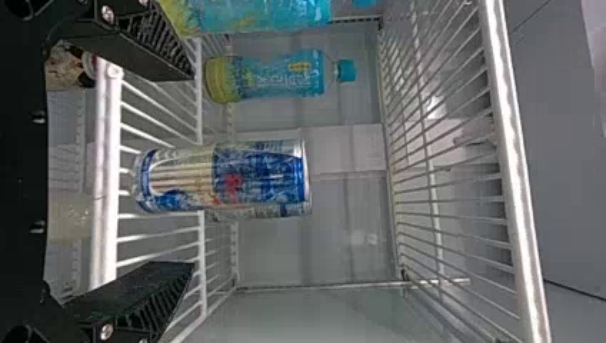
1. How long is the can located at column 222, row 175 (m)?
0.130
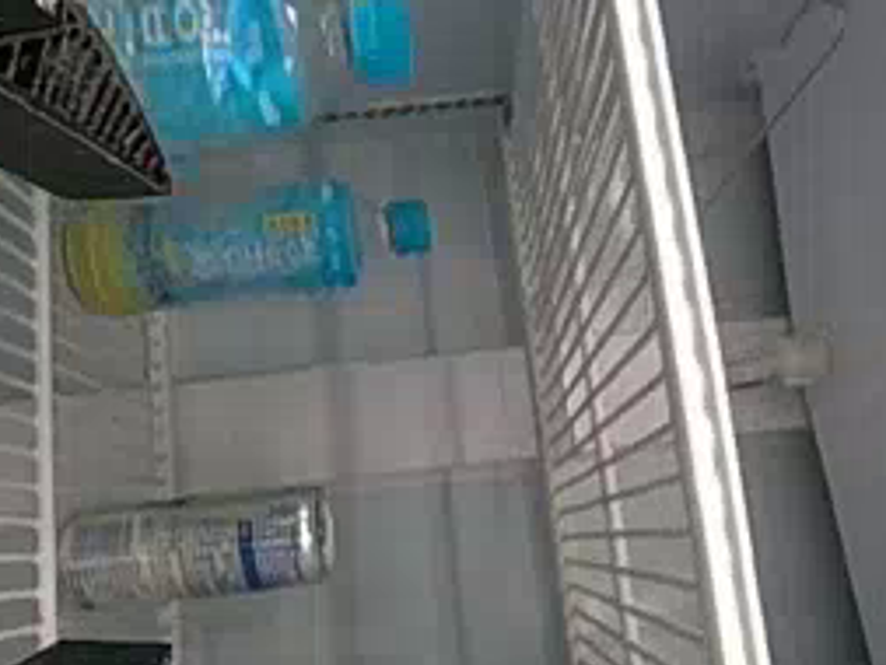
2. How long is the silver can located at column 239, row 544 (m)?
0.135
